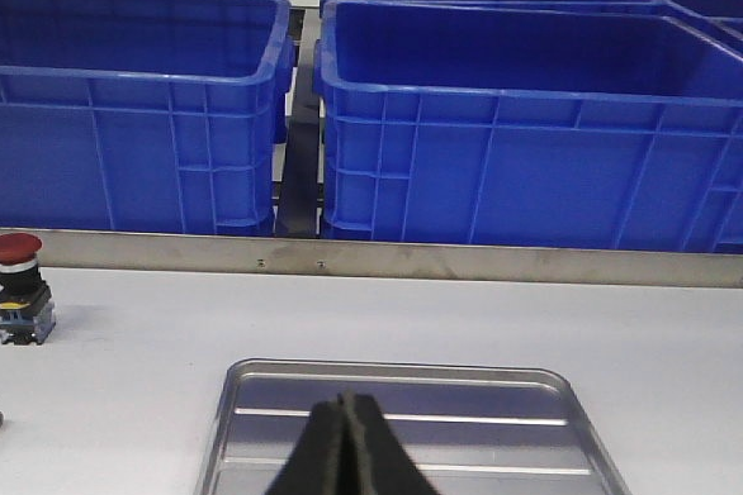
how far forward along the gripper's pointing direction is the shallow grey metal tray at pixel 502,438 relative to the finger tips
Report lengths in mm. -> Roughly 234 millimeters
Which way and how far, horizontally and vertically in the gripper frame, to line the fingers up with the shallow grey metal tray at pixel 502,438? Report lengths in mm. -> 101 millimeters to the right, 162 millimeters down
